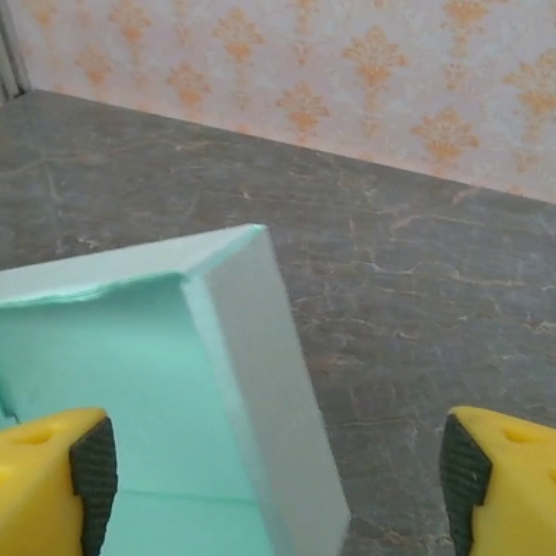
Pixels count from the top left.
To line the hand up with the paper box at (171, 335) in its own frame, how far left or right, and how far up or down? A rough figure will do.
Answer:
35 mm left / 42 mm down.
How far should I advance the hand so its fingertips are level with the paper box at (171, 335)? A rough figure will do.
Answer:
81 mm.
